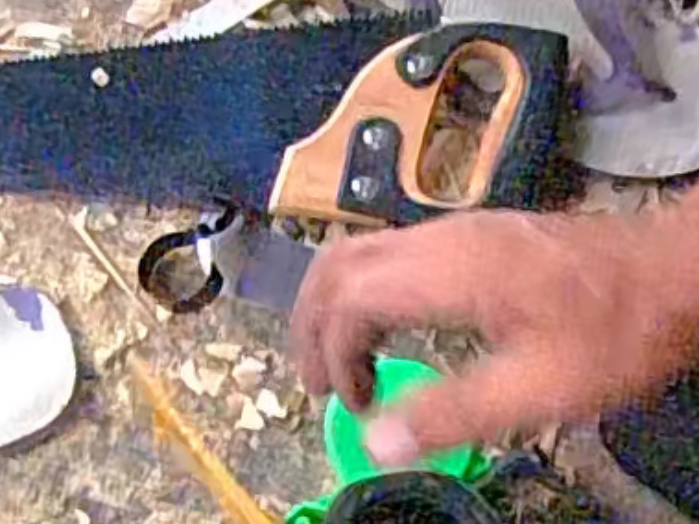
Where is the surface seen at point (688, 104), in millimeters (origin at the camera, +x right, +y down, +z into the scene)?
(177, -83, 558)

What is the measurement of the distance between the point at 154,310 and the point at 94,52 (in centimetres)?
14.2

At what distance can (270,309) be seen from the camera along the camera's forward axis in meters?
0.520

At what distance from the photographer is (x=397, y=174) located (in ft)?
1.718

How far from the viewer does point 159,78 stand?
53.2 cm

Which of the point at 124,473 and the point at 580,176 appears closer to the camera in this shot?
the point at 124,473

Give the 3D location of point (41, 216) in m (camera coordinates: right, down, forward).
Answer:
(-0.158, -0.023, 0.518)

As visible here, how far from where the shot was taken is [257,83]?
0.535m

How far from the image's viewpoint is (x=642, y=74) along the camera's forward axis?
0.561 metres

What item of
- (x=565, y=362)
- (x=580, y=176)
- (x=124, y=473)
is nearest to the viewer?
(x=565, y=362)

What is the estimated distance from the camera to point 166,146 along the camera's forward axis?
1.747 feet

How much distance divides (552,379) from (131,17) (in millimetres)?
349

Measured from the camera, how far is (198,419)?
49.8cm

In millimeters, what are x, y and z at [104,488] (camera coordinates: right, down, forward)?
(-117, 108, 482)

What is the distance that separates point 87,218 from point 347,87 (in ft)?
0.493

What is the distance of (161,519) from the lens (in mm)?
481

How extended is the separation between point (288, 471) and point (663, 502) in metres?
0.183

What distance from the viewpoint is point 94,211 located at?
1.715 ft

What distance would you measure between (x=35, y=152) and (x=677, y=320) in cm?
33.8

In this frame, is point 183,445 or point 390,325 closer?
point 390,325

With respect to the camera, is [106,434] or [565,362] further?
[106,434]

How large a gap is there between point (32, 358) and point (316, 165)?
17.1 centimetres

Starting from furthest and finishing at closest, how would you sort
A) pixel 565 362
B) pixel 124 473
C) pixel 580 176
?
pixel 580 176 → pixel 124 473 → pixel 565 362
